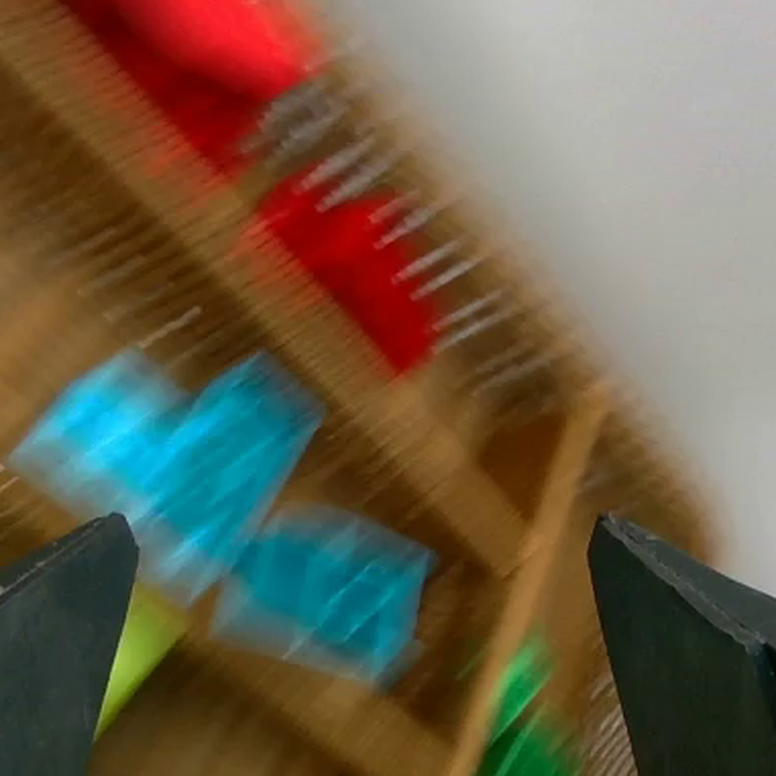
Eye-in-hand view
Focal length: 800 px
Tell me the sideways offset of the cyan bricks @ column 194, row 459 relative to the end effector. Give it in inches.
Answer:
2.0 in to the left
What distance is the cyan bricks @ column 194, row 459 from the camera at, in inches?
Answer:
9.2 in
